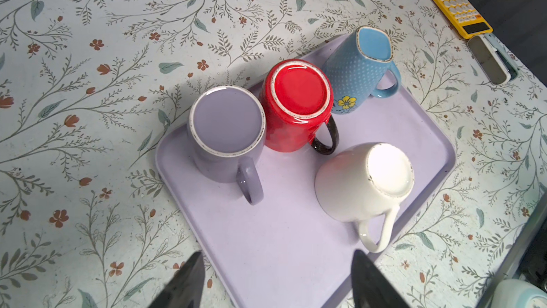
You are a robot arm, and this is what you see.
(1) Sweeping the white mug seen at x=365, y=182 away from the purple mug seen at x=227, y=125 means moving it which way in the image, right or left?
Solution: right
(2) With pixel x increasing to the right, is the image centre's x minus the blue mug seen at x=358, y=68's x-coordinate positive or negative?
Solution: negative
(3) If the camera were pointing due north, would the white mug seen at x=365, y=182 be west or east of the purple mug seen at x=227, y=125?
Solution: east
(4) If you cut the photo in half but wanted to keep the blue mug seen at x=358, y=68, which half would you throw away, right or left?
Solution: left
